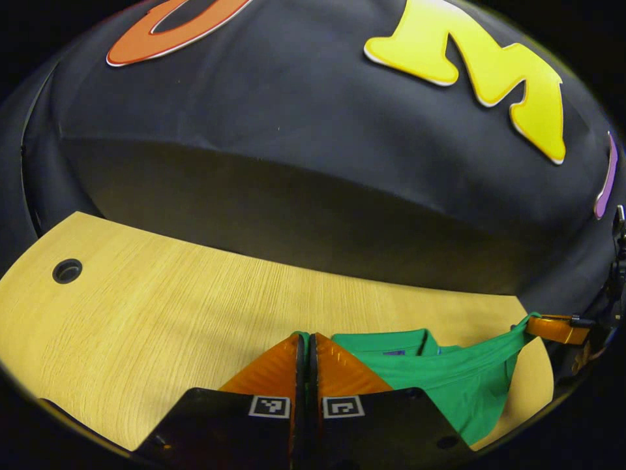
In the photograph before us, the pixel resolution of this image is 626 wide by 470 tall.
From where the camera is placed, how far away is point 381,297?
0.281m

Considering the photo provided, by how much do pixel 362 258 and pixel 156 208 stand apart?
0.294 meters

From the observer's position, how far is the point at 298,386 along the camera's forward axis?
0.226ft

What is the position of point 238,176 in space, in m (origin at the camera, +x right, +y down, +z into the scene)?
(-0.077, -0.068, 0.197)

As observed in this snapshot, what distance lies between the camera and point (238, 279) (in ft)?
0.836

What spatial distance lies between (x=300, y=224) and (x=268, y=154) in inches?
3.75

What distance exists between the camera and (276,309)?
23.2 cm

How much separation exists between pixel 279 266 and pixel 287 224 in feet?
0.268

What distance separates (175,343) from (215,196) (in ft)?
0.618

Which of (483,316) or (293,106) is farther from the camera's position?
(483,316)

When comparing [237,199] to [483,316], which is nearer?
[237,199]

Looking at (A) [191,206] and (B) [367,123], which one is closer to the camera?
(B) [367,123]

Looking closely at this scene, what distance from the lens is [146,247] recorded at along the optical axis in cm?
24.7

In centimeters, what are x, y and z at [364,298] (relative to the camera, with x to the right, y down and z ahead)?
(7.2, 10.1, 27.4)

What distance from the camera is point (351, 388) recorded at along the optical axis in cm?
6.6

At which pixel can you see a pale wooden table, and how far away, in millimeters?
(165,313), 182 millimeters

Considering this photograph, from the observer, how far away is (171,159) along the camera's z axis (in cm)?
17.9

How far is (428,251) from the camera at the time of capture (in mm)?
262
